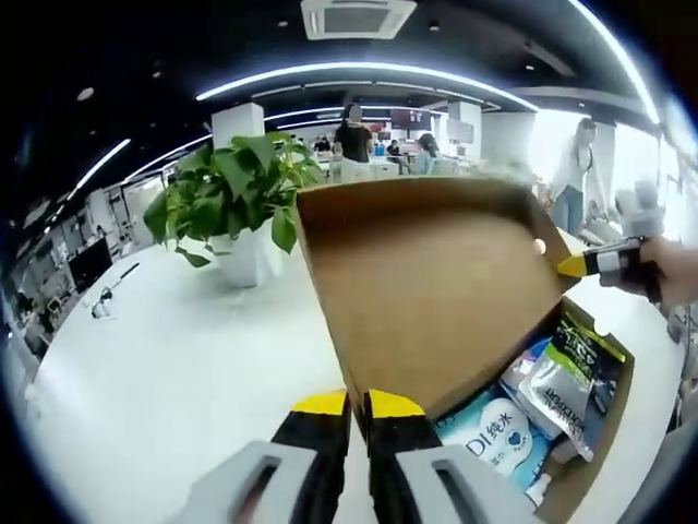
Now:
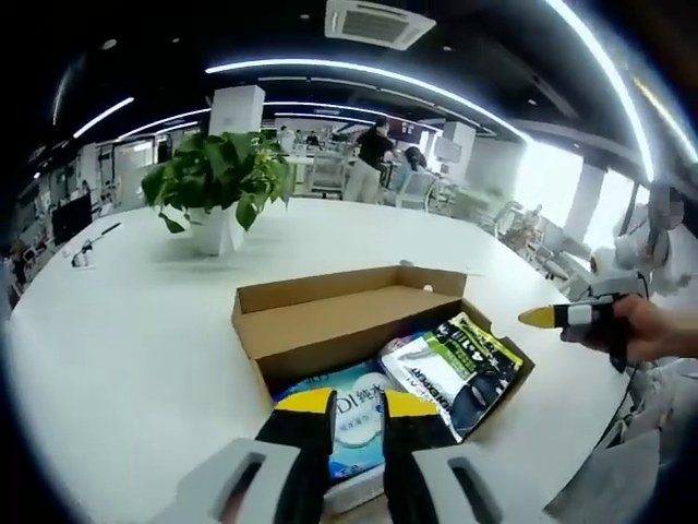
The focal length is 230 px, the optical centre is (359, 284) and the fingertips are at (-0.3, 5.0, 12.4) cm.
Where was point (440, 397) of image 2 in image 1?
[573, 415]
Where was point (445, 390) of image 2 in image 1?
[576, 406]
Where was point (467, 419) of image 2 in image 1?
[594, 432]
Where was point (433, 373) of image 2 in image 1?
[563, 391]
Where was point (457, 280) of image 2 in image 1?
[553, 275]
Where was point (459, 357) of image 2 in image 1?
[579, 365]
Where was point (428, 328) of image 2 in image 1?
[542, 338]
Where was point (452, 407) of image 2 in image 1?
[583, 423]
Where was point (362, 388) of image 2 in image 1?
[490, 421]
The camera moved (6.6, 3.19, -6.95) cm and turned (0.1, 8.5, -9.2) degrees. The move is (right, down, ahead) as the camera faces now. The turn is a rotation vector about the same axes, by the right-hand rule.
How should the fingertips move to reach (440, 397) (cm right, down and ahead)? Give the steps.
Match in image 1: (573, 415)
Lens distortion: too large to triangulate
Depth by eye ≈ 19.6 cm
Right of the camera ≈ 8.0 cm
Down from the camera ≈ 11.1 cm
From the fingertips = (right, down, depth) - fingertips = (8.0, 11.1, 19.6) - (-0.3, 5.0, 12.4) = (8.3, 6.1, 7.2) cm
Is that point where the fingertips would close? no
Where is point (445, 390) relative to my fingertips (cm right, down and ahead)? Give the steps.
Match in image 1: (576, 406)
Lens distortion: too large to triangulate
Depth by eye ≈ 20.1 cm
Right of the camera ≈ 8.6 cm
Down from the camera ≈ 10.6 cm
From the fingertips = (right, down, depth) - fingertips = (8.6, 10.6, 20.1) - (-0.3, 5.0, 12.4) = (8.9, 5.6, 7.7) cm
Is that point where the fingertips would close? no
